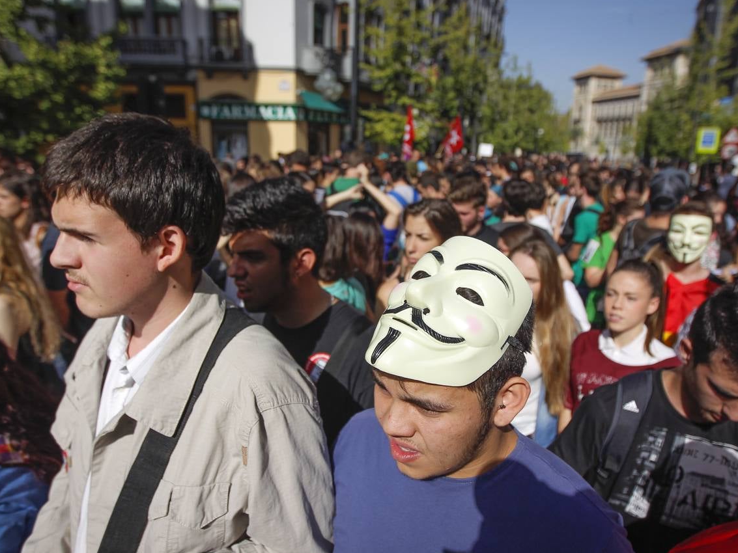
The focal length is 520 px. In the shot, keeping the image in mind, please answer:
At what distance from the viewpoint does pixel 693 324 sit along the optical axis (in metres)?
1.95

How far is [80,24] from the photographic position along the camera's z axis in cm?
1557

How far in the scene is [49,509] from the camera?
5.68ft

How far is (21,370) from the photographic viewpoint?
7.27ft

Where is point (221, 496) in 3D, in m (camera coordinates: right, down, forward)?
(-0.40, 0.60, 1.41)

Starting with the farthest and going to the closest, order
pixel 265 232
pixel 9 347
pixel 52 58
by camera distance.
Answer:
pixel 52 58, pixel 9 347, pixel 265 232

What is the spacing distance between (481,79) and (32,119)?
1456 cm

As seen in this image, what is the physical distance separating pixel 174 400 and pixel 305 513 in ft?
1.56

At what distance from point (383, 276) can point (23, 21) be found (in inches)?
547

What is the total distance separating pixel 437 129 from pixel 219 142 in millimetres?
10016

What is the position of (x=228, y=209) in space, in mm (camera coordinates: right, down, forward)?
(-659, -316, 2451)

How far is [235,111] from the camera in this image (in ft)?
70.8

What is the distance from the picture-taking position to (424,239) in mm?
3493

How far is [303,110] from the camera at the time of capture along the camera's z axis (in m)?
21.7

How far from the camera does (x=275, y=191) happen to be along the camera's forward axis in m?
2.40

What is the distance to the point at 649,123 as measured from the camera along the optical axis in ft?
101

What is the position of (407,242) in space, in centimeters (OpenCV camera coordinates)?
(27, -23, 362)

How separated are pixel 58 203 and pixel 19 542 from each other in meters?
1.12

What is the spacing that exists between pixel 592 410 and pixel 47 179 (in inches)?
79.9

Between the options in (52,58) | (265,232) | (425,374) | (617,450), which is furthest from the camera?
(52,58)

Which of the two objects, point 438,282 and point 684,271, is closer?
point 438,282

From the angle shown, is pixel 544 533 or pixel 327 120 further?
pixel 327 120

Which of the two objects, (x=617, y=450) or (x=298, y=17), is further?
(x=298, y=17)
